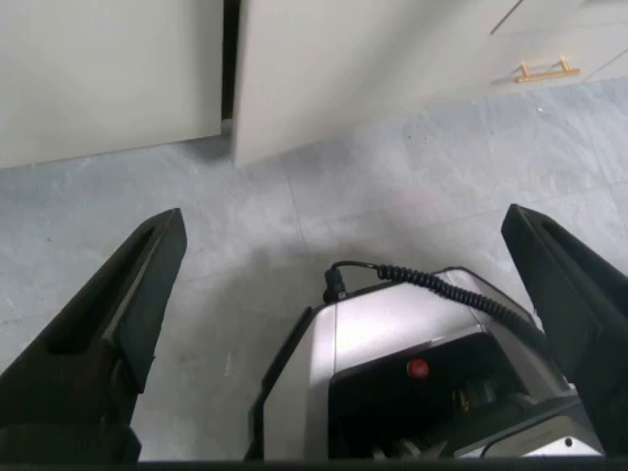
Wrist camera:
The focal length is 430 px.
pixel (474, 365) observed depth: 60.6 cm.
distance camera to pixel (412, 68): 68.5 cm.
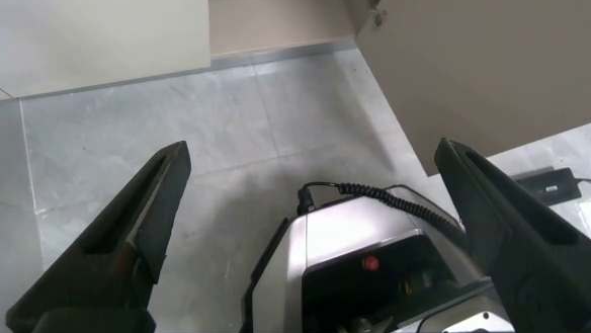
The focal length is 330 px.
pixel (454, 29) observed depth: 62.5 cm.
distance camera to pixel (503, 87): 57.6 cm.
